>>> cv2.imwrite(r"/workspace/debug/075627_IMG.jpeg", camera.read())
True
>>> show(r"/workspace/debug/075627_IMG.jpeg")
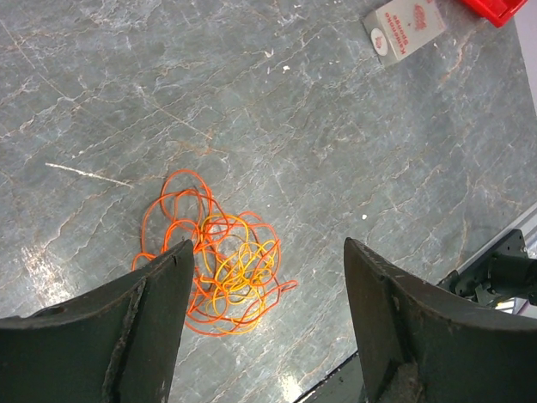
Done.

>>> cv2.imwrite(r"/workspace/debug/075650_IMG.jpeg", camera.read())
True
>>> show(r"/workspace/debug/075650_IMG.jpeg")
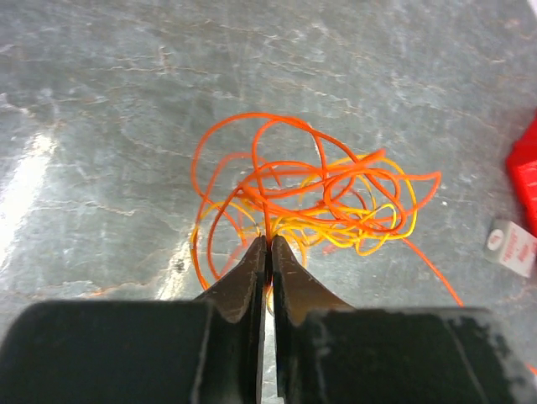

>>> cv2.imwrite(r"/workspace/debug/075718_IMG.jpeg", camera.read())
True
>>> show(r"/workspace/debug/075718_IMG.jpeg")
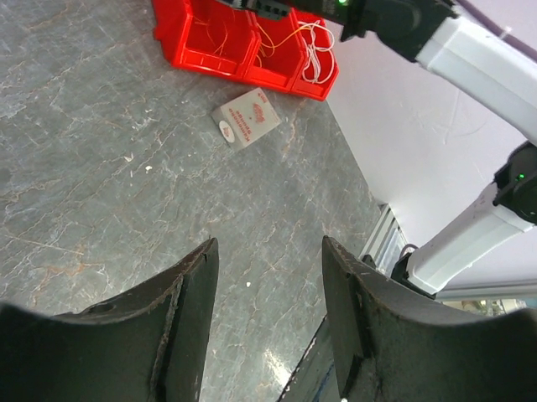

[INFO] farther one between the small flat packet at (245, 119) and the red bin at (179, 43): small flat packet
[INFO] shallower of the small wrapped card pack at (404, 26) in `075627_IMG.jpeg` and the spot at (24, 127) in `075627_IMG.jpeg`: spot at (24, 127) in `075627_IMG.jpeg`
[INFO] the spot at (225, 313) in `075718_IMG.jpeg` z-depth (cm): 41.7
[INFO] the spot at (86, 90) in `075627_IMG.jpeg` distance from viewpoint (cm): 29.0
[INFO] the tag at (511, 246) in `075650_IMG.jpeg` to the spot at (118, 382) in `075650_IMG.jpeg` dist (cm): 62.5
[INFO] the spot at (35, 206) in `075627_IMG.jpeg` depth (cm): 27.3
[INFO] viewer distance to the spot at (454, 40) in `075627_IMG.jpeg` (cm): 51.3
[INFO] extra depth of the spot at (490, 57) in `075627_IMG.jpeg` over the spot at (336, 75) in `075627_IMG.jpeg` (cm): 14.4
